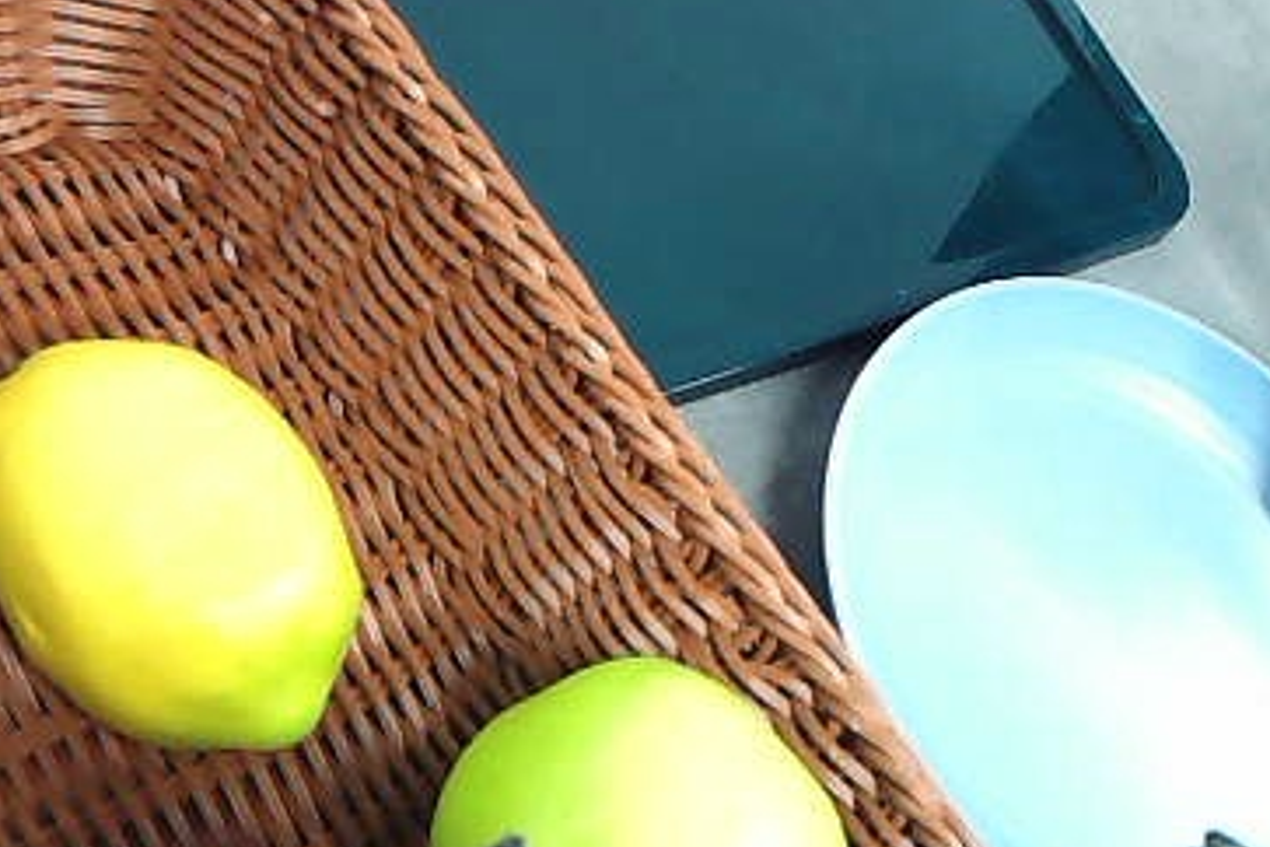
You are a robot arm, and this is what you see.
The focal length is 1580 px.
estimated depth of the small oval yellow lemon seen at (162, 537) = 10.0 inches
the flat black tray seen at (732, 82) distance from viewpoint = 17.6 inches
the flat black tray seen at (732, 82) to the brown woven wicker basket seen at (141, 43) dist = 6.4 inches
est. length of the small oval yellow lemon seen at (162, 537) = 3.0 inches
